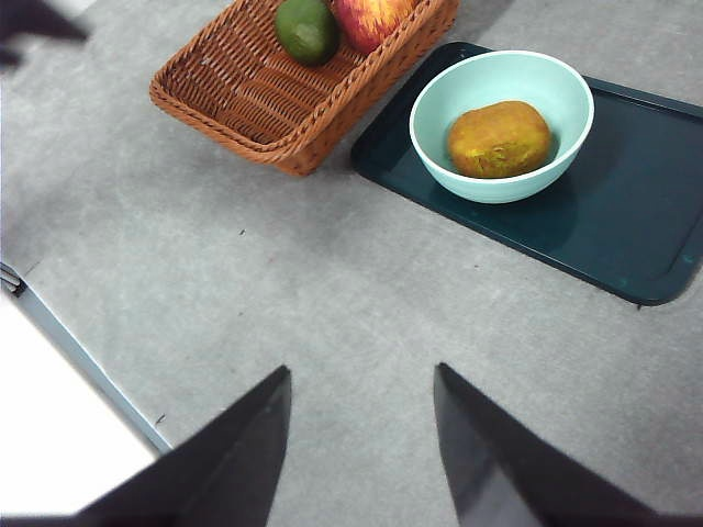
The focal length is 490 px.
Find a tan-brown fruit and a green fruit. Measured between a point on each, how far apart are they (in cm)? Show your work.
Tan-brown fruit: pixel (500, 138), depth ≈ 34.0 cm
Green fruit: pixel (305, 29), depth ≈ 45.1 cm
Gap across the image ≈ 19.3 cm
Depth gap = 45.1 - 34.0 = 11.1 cm
Straight-line distance = √(gap across the image² + depth gap²) = √(19.3² + 11.1²) = 22.3 cm
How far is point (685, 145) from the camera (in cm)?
35.3
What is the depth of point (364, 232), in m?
0.391
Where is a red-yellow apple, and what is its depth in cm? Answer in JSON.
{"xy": [368, 17], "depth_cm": 42.1}
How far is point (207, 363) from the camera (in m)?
0.367
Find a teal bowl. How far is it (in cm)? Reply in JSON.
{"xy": [483, 77], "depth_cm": 37.6}
